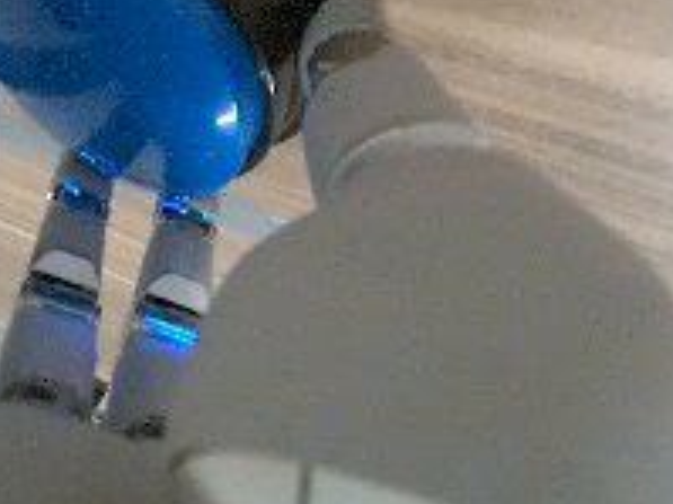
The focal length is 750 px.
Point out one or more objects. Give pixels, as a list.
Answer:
- button [116, 52]

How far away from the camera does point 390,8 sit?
0.493 feet

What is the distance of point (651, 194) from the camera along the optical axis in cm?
16.4

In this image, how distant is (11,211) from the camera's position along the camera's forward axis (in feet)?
1.036

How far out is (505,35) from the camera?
14.7 cm

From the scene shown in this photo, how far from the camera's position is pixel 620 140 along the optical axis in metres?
0.156

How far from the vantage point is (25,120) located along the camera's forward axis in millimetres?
244

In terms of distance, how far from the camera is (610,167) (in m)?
0.162
